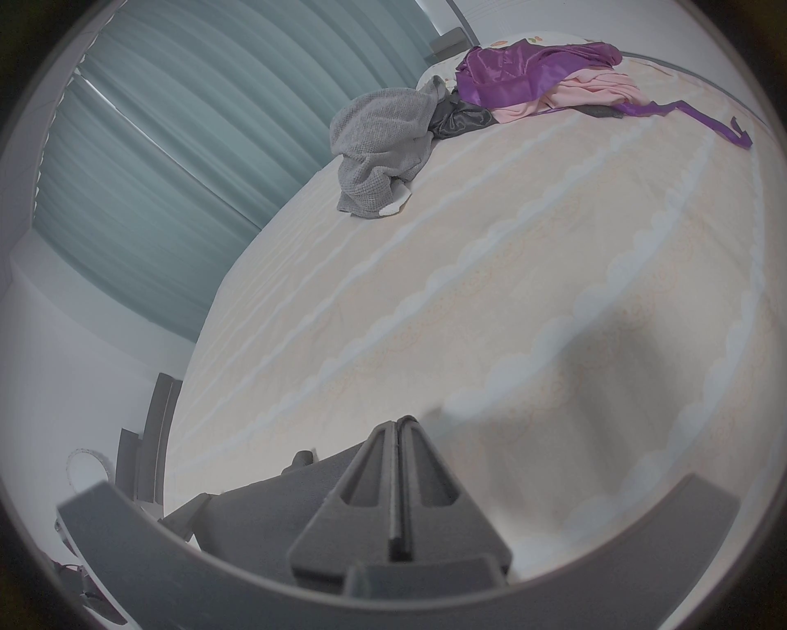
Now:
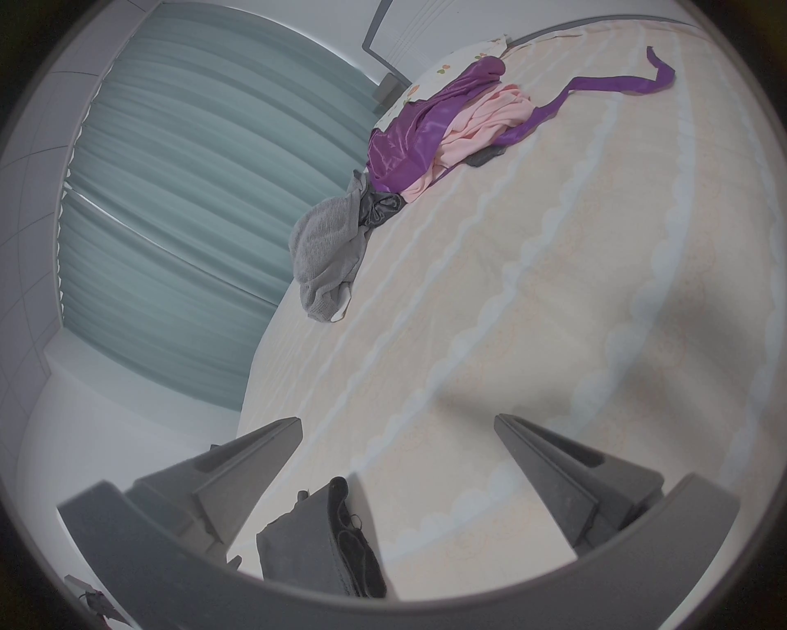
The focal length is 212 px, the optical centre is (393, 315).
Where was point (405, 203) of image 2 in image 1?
[495, 122]
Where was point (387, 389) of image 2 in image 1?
[530, 284]
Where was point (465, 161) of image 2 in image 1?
[579, 108]
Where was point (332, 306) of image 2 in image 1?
[388, 194]
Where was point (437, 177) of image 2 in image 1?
[540, 111]
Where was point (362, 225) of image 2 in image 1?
[430, 130]
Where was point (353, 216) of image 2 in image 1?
[426, 116]
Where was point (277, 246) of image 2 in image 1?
[277, 164]
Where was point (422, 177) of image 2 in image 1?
[527, 104]
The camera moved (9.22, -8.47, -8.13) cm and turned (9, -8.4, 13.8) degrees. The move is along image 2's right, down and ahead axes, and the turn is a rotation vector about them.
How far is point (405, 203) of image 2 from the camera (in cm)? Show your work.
Same point in image 1: (495, 122)
Lens distortion: too large to triangulate
Depth ≈ 32.5 cm
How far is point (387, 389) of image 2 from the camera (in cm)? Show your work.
Same point in image 1: (530, 284)
Lens distortion: too large to triangulate
Depth ≈ 17.8 cm
